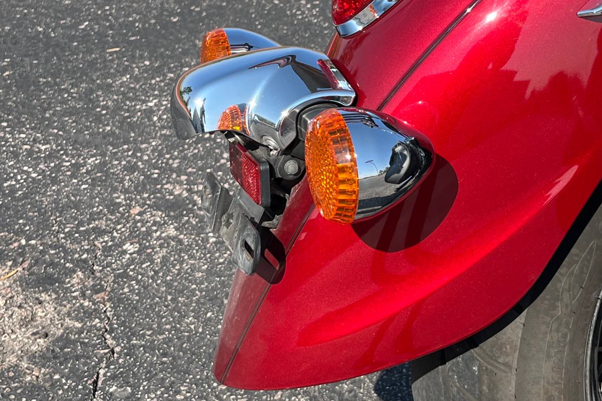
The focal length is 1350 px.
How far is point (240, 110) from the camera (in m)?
0.913
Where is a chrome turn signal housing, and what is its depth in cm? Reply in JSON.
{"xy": [360, 163], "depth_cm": 85.2}
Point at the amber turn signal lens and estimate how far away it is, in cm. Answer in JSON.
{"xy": [331, 167], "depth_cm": 85.7}
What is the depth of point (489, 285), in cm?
92.1
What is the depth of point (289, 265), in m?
0.935
